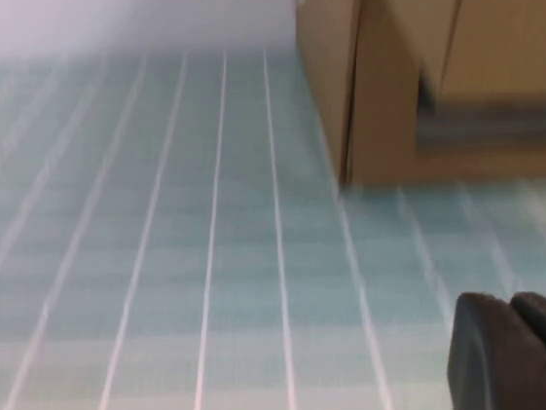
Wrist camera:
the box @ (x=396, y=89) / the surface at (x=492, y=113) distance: 3.1 inches
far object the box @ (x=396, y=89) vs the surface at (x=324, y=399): the box @ (x=396, y=89)
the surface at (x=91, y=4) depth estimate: 28.4 inches
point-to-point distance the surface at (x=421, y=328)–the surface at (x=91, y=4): 22.9 inches
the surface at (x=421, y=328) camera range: 13.2 inches
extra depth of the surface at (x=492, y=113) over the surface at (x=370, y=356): 4.5 inches
